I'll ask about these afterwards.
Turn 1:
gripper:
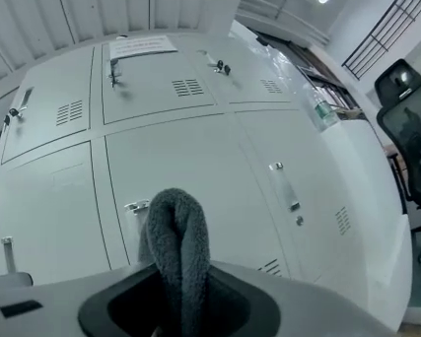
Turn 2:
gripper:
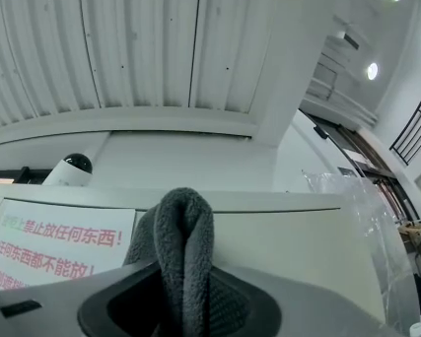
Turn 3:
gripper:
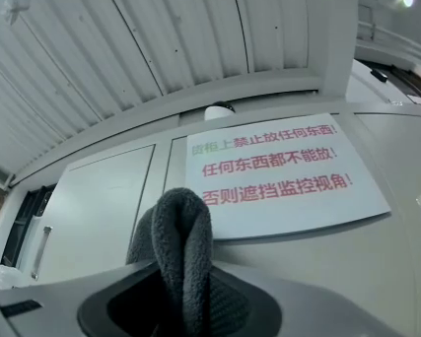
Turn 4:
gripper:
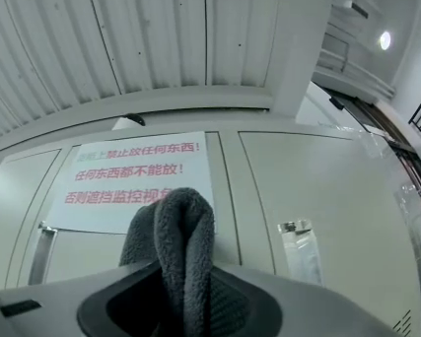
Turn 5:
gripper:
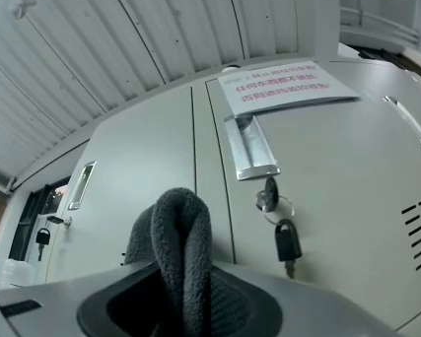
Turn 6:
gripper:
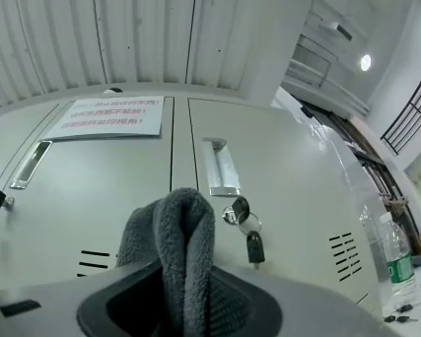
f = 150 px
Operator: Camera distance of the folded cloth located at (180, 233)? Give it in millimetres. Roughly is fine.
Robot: 82 mm
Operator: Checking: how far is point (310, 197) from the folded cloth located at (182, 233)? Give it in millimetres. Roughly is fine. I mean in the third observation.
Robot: 123 mm
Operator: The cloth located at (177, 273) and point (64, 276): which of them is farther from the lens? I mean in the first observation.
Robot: Point (64, 276)
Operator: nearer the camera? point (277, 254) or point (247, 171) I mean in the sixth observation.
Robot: Point (277, 254)
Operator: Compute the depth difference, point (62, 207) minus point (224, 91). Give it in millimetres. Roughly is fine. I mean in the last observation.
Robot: -1242 mm
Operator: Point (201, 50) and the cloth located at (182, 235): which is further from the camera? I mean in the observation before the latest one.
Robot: Point (201, 50)
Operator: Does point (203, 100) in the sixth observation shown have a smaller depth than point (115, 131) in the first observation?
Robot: No
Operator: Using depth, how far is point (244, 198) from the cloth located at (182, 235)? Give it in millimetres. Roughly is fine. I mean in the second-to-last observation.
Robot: 74 mm
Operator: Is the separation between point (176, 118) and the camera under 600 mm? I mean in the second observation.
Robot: No
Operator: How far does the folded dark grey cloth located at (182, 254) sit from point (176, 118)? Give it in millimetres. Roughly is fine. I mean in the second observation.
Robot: 1074 mm
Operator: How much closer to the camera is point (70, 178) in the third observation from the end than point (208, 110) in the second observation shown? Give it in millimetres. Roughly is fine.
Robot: 1029 mm
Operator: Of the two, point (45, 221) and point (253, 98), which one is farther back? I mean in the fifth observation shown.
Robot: Point (45, 221)
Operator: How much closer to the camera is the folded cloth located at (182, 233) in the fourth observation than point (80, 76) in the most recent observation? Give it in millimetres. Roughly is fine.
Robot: 865 mm
